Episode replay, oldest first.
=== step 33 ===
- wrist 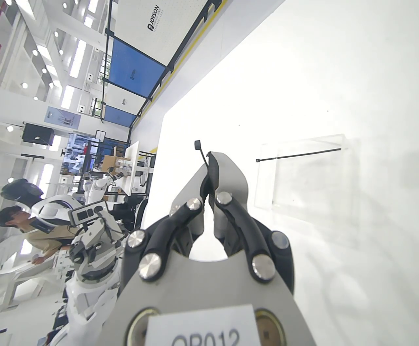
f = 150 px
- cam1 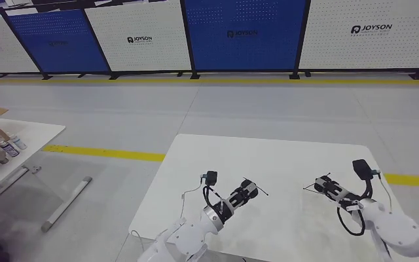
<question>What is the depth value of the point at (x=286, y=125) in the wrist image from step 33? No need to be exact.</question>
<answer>24 centimeters</answer>
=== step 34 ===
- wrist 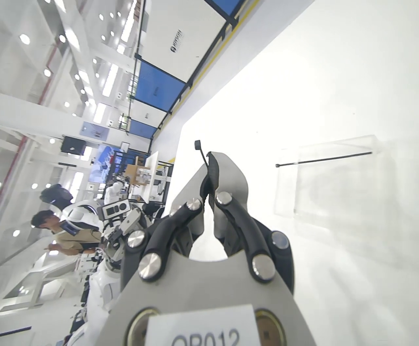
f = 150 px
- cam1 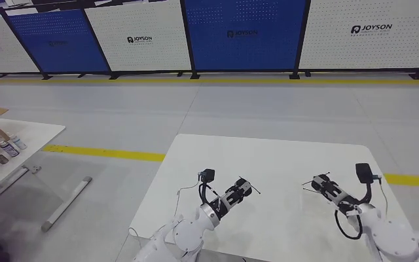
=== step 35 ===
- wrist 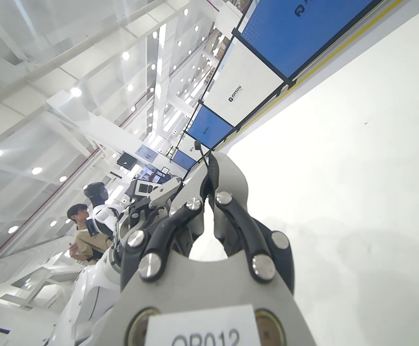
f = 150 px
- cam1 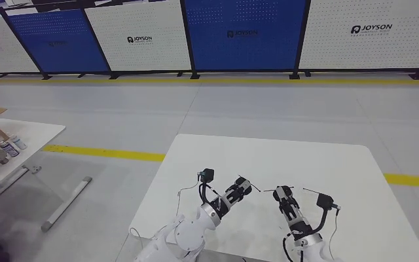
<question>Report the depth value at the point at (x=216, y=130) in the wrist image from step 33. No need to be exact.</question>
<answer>39 centimeters</answer>
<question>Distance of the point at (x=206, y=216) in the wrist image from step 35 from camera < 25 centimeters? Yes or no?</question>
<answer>no</answer>
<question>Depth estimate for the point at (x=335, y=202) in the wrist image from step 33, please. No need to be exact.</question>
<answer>17 centimeters</answer>
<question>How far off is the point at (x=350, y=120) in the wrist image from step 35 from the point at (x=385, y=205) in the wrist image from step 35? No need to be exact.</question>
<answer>16 centimeters</answer>
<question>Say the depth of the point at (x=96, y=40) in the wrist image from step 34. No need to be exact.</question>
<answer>401 centimeters</answer>
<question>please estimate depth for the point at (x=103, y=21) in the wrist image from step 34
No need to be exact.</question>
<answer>401 centimeters</answer>
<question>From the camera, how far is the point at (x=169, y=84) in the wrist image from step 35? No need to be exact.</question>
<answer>523 centimeters</answer>
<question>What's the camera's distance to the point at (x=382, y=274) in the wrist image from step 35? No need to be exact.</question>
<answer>13 centimeters</answer>
